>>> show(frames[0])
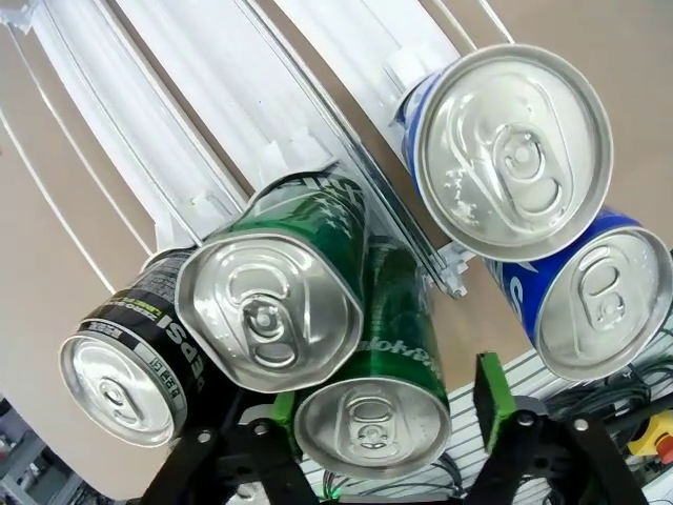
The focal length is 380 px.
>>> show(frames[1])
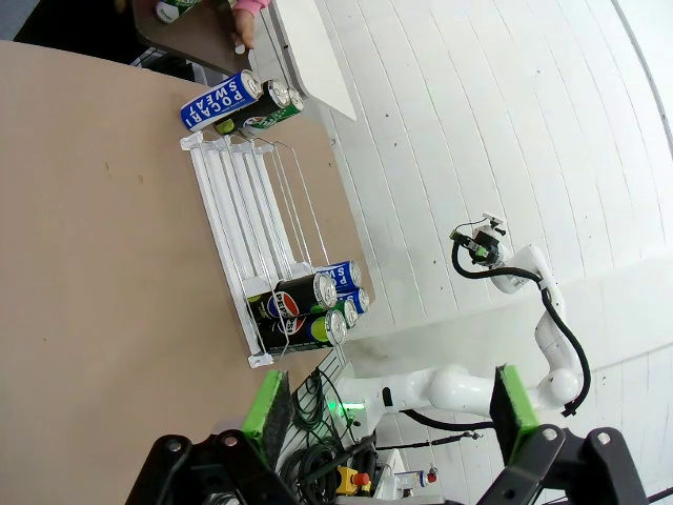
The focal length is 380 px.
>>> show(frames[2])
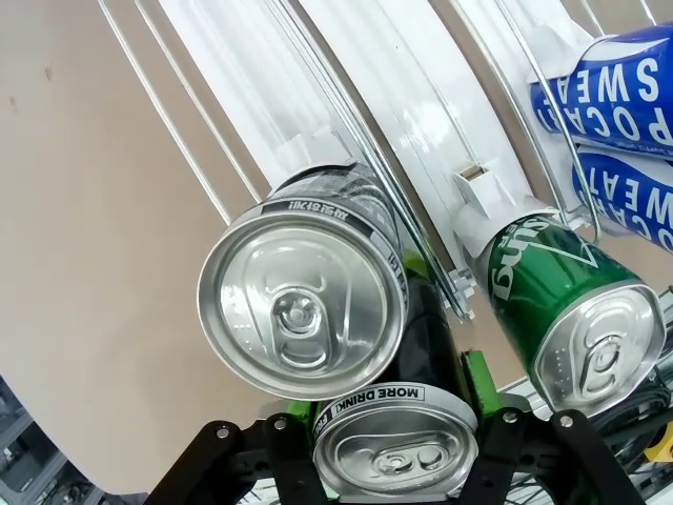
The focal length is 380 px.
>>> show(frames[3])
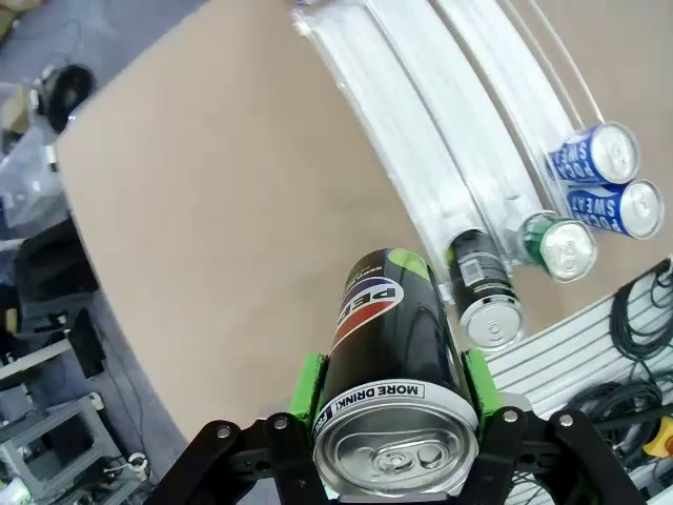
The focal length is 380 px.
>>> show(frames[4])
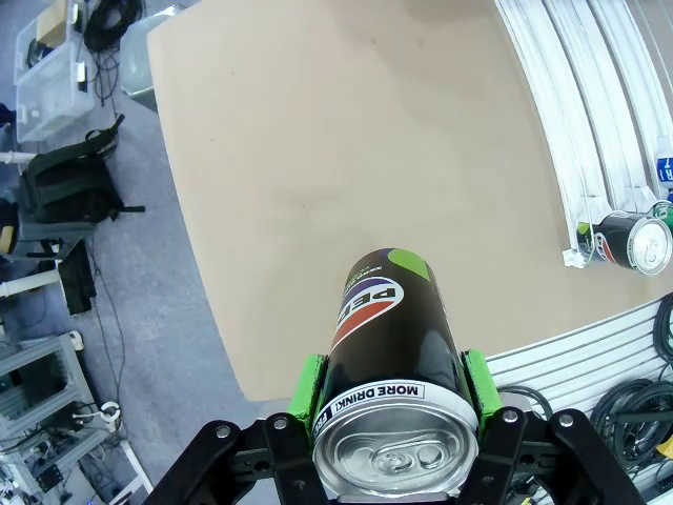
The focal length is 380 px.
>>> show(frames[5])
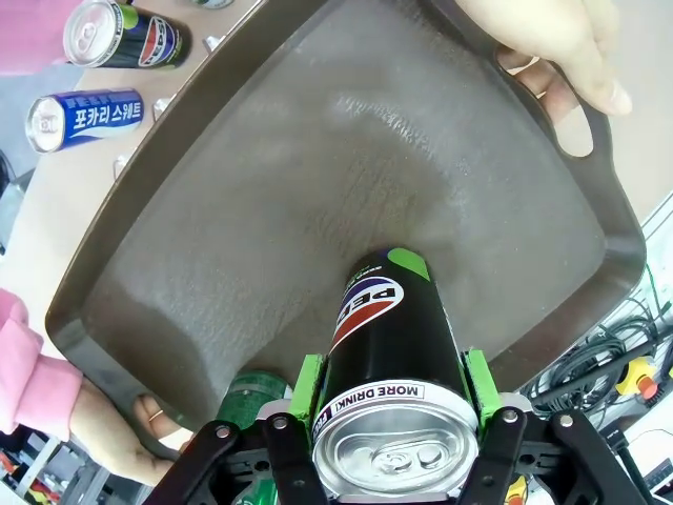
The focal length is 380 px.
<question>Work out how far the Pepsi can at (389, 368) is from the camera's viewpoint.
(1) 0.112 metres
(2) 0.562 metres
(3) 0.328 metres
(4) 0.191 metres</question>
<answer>(1)</answer>
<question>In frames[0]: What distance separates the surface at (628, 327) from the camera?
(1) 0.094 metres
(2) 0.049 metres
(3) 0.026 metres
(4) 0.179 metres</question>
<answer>(1)</answer>
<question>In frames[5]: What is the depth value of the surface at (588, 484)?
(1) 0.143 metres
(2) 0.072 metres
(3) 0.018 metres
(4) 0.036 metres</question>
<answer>(2)</answer>
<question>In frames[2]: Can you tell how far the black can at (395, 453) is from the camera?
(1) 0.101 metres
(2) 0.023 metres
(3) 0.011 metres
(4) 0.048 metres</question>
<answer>(1)</answer>
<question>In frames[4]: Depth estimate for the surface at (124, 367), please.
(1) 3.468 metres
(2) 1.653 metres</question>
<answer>(2)</answer>
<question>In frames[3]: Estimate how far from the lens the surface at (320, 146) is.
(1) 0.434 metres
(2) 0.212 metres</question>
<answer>(1)</answer>
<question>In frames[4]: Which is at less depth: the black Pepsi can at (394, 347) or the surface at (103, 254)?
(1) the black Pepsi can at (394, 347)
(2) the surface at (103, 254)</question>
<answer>(1)</answer>
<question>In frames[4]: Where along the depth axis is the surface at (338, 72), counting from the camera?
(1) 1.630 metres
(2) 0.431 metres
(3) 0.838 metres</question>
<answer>(2)</answer>
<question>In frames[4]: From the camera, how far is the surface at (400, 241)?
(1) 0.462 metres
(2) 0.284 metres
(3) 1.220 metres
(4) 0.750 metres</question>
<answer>(1)</answer>
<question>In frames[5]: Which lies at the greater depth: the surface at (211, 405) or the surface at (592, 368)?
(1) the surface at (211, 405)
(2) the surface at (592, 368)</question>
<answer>(2)</answer>
